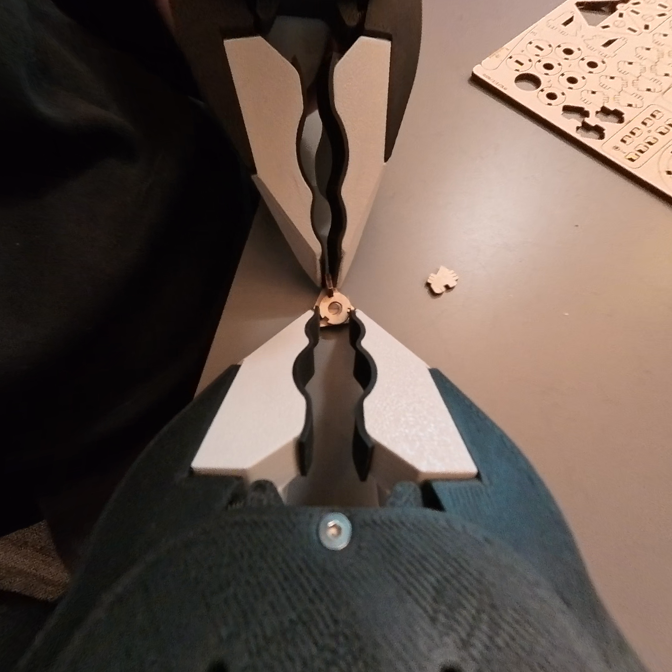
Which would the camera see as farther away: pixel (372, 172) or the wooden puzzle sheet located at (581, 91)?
The wooden puzzle sheet located at (581, 91).

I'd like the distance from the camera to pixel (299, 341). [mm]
106 millimeters.

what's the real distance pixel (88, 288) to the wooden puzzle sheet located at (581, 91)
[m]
0.323 meters.

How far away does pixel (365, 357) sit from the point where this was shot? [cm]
10.1 centimeters.

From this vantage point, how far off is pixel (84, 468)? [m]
0.188 meters.

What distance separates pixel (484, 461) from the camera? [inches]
2.6 inches.

